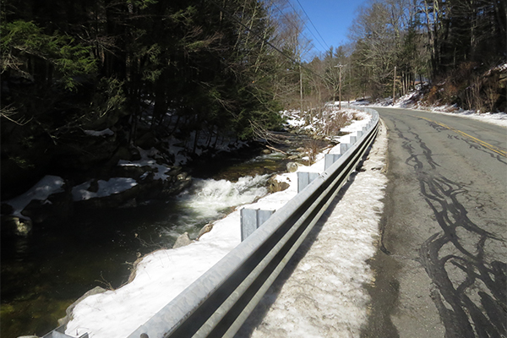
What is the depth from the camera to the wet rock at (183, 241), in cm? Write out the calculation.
Edges: (172, 247), (190, 238)
True size across the line of sight ≈ 30.4 cm
Size in pixels = √((190 - 172)² + (247 - 238)²) = 20 px
Focal length ≈ 310 px
Depth = focal length · true size / size in pixels = 310 · 30.4 / 20 = 471.2 cm
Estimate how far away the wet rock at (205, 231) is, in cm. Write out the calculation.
Edges: (196, 238), (213, 225)
True size across the line of sight ≈ 33.2 cm
Size in pixels = √((213 - 196)² + (238 - 225)²) = 21 px
Depth = focal length · true size / size in pixels = 310 · 33.2 / 21 = 490.1 cm
